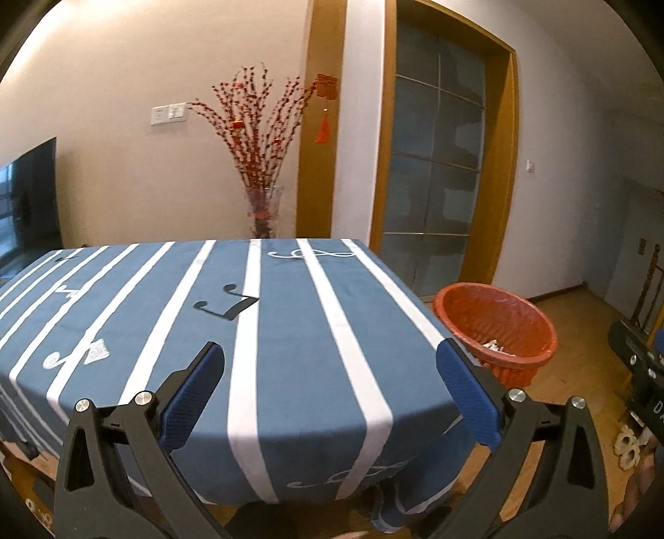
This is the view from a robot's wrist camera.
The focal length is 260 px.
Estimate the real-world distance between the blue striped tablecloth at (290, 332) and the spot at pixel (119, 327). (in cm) around 27.0cm
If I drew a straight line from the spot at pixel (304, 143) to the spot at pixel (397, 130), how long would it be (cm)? around 68.5cm
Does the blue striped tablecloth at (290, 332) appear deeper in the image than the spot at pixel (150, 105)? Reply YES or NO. NO
